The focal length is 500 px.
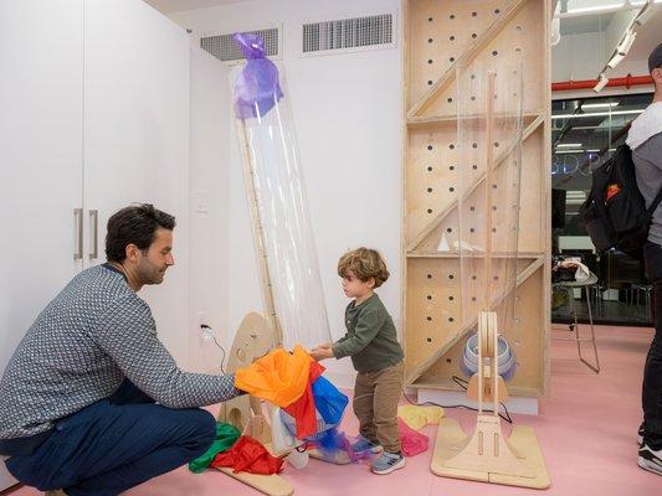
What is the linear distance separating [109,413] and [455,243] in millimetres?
1855

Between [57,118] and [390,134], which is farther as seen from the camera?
[390,134]

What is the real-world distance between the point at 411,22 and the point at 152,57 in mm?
1395

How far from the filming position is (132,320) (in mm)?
1393

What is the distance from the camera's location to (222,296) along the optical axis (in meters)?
3.19

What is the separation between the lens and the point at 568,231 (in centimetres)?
521

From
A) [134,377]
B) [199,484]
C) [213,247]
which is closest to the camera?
[134,377]

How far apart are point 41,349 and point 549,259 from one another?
2162 millimetres

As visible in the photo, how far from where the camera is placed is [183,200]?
2.70 meters

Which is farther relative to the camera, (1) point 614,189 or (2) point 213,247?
(2) point 213,247

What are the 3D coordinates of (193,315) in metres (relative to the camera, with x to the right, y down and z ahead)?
(-0.80, 0.39, 2.87)

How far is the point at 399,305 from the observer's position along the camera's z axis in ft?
9.49

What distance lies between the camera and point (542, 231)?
8.22 feet

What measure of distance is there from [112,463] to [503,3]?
8.95 feet

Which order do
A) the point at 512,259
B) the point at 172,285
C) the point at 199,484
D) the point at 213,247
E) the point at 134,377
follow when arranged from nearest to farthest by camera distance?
the point at 134,377, the point at 199,484, the point at 512,259, the point at 172,285, the point at 213,247

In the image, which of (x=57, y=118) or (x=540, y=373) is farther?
(x=540, y=373)

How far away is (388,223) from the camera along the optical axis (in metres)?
2.94

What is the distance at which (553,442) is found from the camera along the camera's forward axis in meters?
2.21

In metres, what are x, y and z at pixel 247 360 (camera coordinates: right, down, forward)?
(-0.34, 0.47, 2.06)

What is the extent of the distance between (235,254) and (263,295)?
1.26 m

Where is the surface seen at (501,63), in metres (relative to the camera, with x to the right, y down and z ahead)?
(0.89, -0.96, 2.58)

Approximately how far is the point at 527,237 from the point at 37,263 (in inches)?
88.2

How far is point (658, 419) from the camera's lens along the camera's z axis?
1.85 meters
